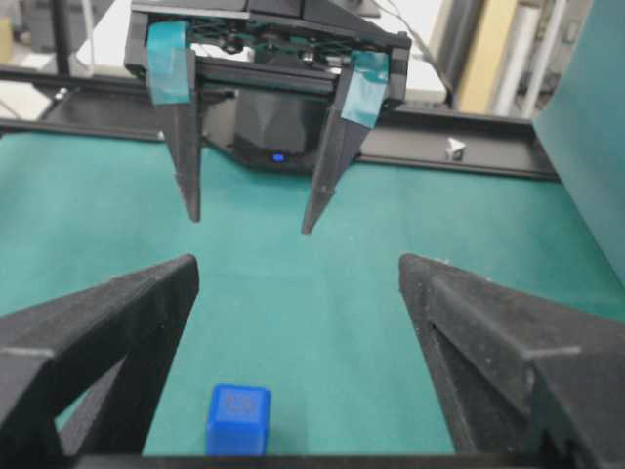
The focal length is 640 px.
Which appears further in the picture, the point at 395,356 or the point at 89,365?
the point at 395,356

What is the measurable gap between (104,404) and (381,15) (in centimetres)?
127.5

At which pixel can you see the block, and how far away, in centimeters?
[239,419], 40.3 centimeters

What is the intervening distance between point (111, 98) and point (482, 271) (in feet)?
1.723

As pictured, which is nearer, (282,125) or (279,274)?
(279,274)

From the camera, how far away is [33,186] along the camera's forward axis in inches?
25.45

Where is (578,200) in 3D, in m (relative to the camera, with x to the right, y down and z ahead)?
(0.318, -0.050, 0.745)

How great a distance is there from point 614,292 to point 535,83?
131.1 centimetres

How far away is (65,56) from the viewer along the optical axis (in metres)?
0.862

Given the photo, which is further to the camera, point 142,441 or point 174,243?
point 174,243

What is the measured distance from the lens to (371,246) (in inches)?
25.61

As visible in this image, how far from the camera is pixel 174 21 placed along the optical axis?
276 millimetres

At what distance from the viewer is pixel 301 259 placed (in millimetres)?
618

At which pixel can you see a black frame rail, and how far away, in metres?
(469, 157), 0.819 metres

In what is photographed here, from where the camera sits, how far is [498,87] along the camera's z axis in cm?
197.9

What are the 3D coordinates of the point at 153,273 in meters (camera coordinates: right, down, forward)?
(-0.032, 0.006, 0.132)

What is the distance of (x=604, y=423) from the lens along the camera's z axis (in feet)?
0.256

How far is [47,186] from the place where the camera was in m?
0.650

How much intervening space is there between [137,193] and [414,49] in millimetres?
711
